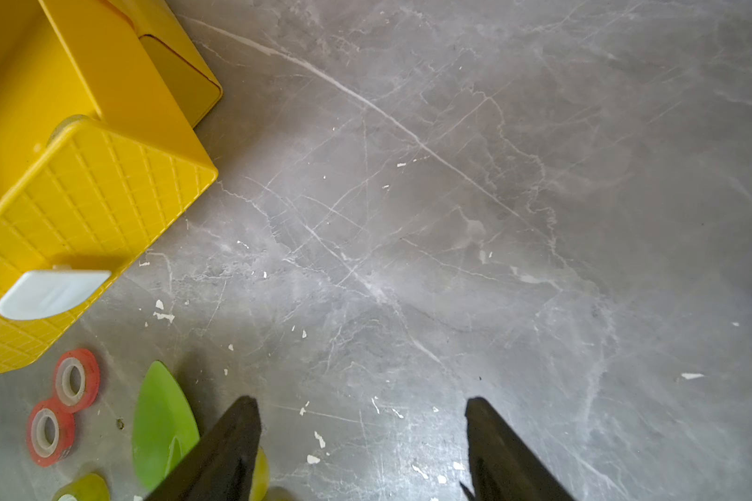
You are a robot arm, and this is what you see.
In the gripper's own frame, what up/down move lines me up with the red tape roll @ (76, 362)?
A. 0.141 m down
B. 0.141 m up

A

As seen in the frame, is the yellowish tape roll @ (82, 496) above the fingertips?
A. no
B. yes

A

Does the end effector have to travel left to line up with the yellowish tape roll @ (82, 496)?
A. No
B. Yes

B

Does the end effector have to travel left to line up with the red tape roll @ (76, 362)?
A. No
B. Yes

B

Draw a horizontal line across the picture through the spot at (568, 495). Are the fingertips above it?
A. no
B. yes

B

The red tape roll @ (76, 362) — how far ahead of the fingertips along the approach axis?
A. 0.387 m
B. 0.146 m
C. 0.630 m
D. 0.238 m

B

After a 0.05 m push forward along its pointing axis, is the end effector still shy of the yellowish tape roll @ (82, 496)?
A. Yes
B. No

A

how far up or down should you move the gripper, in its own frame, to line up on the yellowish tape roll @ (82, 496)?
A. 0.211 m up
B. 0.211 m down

B

